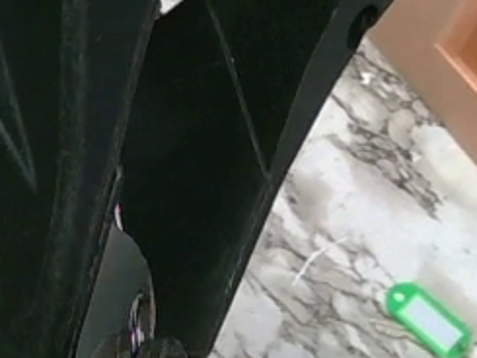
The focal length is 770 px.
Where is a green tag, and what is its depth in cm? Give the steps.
Location: (446, 337)
Opposite edges: (391, 288), (468, 355)
Apparent size = √((468 − 391)² + (355 − 288)²) = 102 px
Real size ≈ 5.0 cm
Depth = focal length × real size / apparent size = 770 × 5.0 / 102 = 37.7 cm
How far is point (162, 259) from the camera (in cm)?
16.3
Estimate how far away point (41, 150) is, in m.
0.124
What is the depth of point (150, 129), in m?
0.166
